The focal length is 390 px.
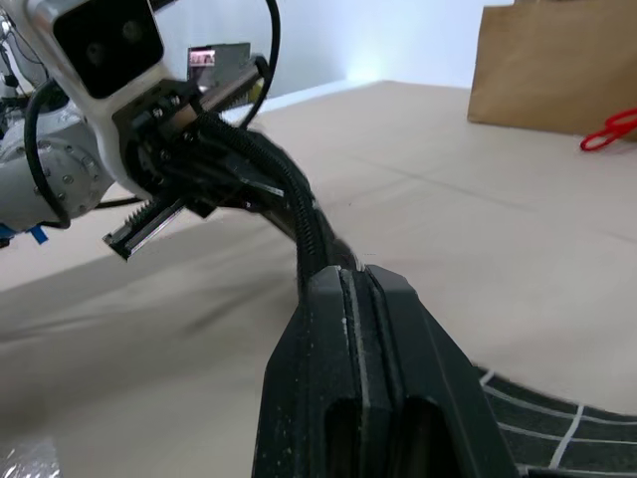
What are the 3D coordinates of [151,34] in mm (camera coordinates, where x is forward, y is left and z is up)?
(174, 72, 91)

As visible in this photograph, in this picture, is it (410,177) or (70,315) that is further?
(410,177)

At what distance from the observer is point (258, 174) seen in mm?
171

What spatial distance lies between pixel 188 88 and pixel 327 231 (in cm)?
11.0

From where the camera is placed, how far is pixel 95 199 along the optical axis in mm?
260

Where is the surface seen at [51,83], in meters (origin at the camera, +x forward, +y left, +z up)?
(0.210, 0.140, 0.083)

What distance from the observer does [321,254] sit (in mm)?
114

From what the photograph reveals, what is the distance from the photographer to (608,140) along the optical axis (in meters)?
0.446

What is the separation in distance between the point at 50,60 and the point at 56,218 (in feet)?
0.389

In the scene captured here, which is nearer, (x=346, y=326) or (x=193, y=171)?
(x=346, y=326)

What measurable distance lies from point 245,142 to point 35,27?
0.306 ft

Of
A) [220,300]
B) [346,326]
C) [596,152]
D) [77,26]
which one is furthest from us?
[596,152]

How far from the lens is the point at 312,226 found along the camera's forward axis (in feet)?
0.398

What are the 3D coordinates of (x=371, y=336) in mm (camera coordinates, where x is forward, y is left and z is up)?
(67, -10, -17)

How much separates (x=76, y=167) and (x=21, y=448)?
0.157 m

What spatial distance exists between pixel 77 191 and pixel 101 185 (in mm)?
14

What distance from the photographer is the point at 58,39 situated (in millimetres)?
156

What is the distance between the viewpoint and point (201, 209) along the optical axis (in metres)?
0.217

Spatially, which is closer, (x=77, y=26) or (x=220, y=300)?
(x=77, y=26)

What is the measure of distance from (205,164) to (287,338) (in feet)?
0.445

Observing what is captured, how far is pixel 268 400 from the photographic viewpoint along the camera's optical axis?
2.38 inches

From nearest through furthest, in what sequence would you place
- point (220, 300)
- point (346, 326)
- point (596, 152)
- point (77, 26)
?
point (346, 326) < point (77, 26) < point (220, 300) < point (596, 152)

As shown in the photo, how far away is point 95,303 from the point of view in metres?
0.302
